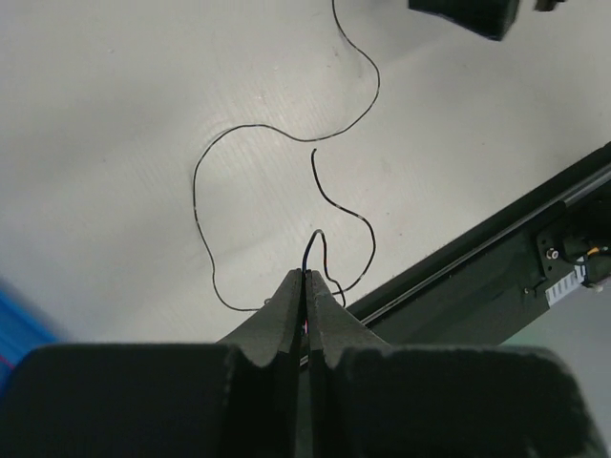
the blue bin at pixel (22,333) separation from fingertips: 0.275 m
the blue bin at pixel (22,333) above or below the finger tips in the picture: below
